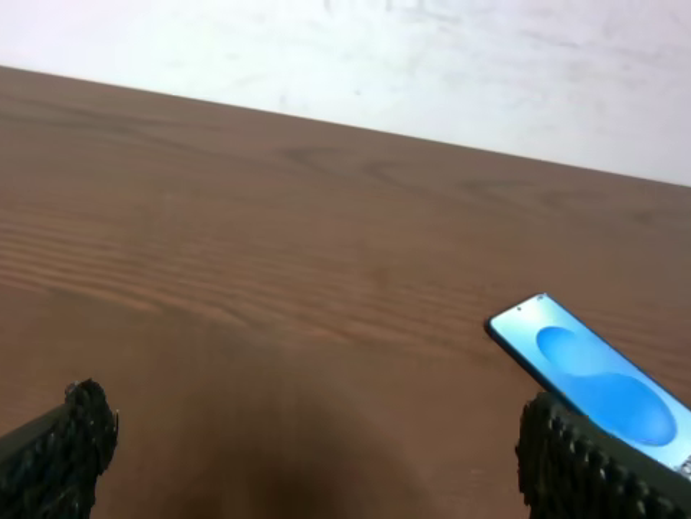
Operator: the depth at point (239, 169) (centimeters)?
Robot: It's roughly 47.8 centimeters from the lens.
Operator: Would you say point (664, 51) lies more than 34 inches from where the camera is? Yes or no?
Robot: no
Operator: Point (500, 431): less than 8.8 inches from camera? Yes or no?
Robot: no
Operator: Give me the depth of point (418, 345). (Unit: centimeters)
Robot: Estimated at 34.3 centimeters.
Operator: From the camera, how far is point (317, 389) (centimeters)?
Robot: 29.7 centimeters or so.
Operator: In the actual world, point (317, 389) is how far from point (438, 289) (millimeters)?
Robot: Best guess: 147 millimeters.
